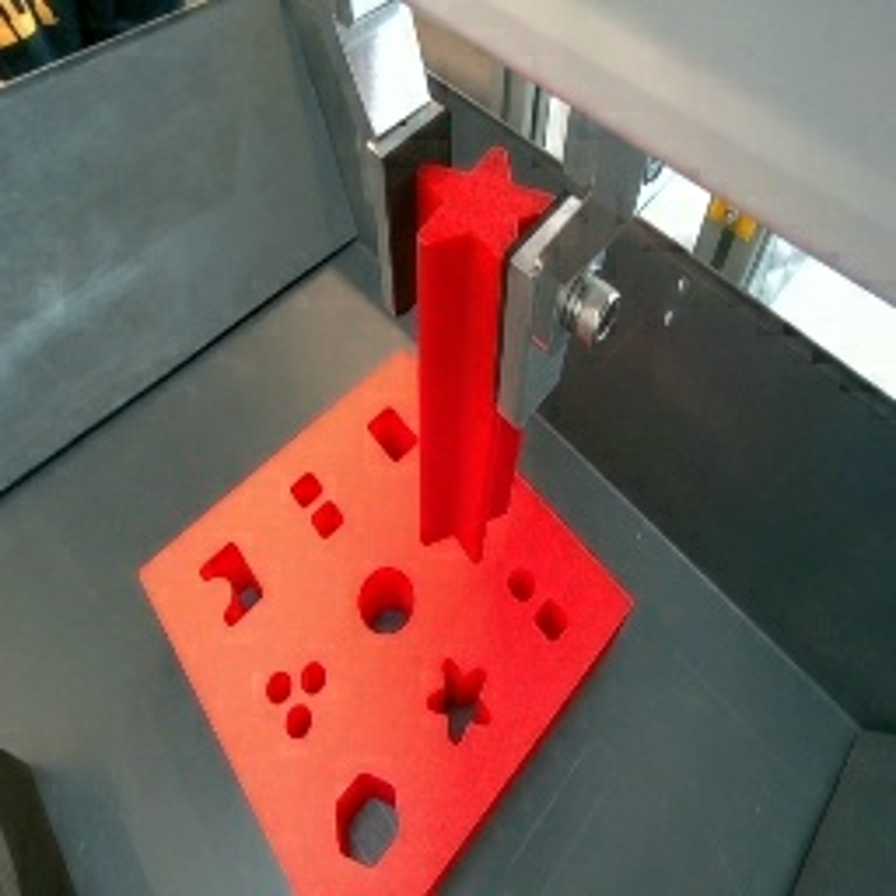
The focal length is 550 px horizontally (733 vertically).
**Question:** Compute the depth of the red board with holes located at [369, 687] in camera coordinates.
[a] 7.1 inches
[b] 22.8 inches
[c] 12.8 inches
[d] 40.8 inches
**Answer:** [c]

